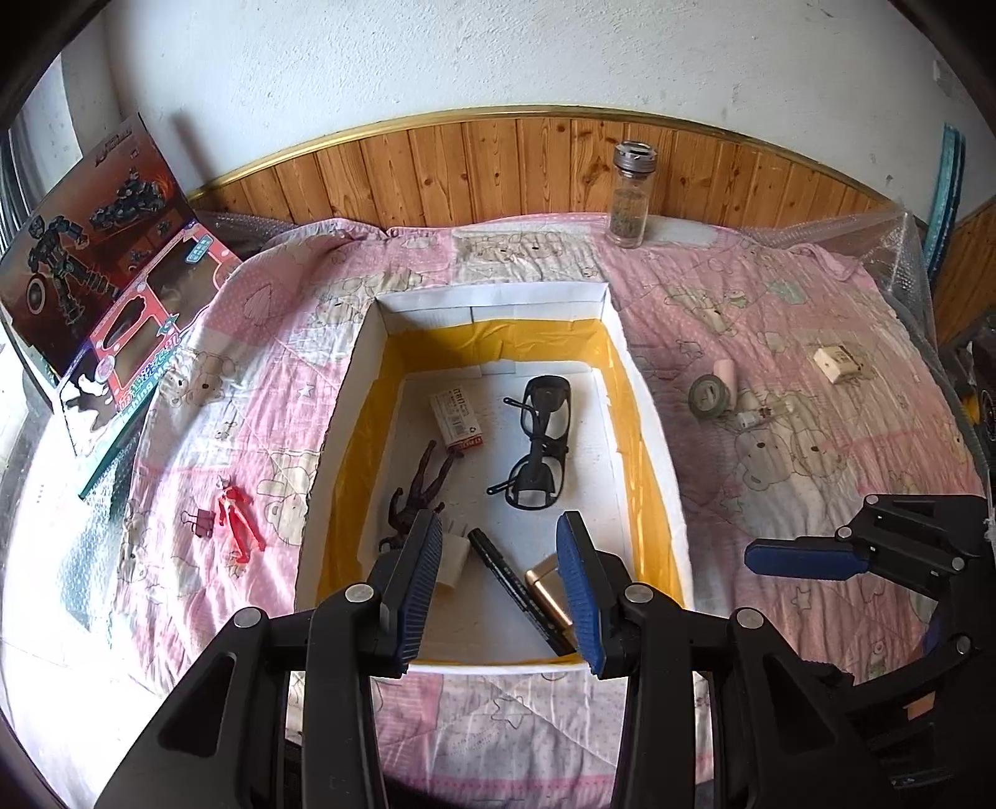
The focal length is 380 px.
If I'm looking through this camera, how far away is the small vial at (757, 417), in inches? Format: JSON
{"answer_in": 14.5}
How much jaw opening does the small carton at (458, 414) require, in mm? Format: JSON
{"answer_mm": 38}
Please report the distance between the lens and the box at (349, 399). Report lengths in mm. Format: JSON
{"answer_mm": 285}
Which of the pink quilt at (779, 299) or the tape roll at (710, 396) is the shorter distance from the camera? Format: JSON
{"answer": "tape roll"}
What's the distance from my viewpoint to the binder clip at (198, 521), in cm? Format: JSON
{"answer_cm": 33.6}
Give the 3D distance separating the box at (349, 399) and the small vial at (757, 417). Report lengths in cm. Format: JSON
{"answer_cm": 42.3}
